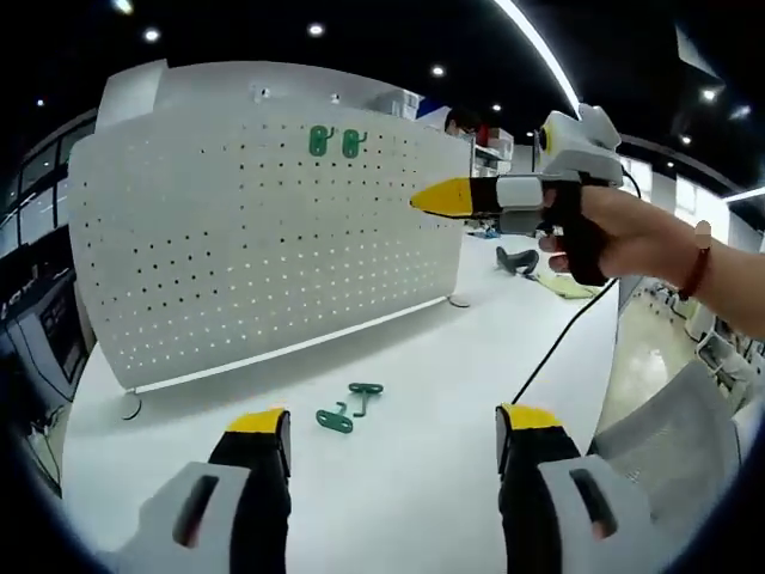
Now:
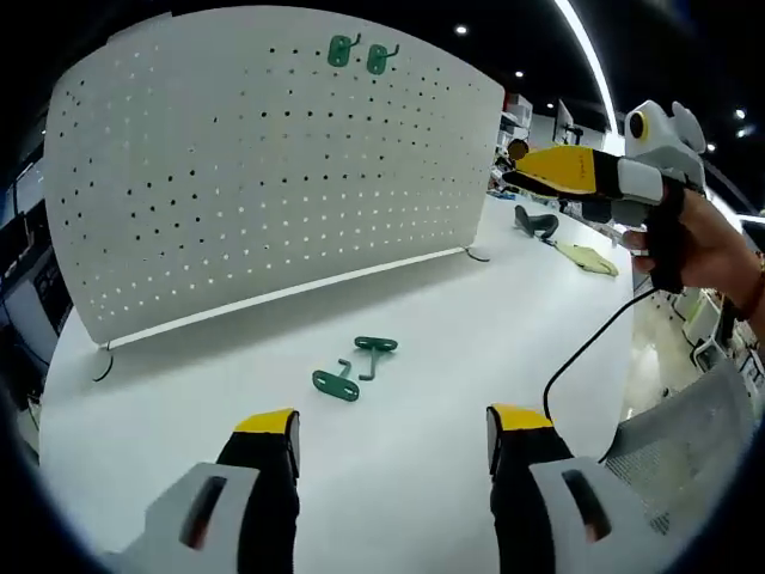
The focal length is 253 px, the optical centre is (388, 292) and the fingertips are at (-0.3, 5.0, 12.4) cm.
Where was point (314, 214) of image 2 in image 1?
[309, 268]
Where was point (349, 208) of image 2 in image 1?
[338, 261]
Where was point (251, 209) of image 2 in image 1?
[255, 265]
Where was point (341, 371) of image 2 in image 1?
[338, 410]
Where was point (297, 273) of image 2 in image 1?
[298, 327]
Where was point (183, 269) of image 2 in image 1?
[198, 322]
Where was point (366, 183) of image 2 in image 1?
[351, 240]
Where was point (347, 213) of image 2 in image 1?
[336, 266]
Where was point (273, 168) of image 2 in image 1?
[271, 230]
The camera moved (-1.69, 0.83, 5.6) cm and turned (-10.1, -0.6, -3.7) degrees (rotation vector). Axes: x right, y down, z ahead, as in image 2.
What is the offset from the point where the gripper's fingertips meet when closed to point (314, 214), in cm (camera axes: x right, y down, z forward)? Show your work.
In image 1: (309, 268)
Lens distortion: too large to triangulate
Depth ≈ 29.1 cm
Right of the camera ≈ -9.1 cm
Down from the camera ≈ -9.6 cm
From the fingertips = (right, down, depth) − fingertips = (-9.1, -9.6, 29.1) − (-0.3, 5.0, 12.4) = (-8.8, -14.6, 16.7) cm
Between the fingers? no
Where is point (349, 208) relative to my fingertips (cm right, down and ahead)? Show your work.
In image 1: (338, 261)
Lens distortion: too large to triangulate
Depth ≈ 31.6 cm
Right of the camera ≈ -5.1 cm
Down from the camera ≈ -11.0 cm
From the fingertips = (right, down, depth) − fingertips = (-5.1, -11.0, 31.6) − (-0.3, 5.0, 12.4) = (-4.8, -16.0, 19.2) cm
Between the fingers? no
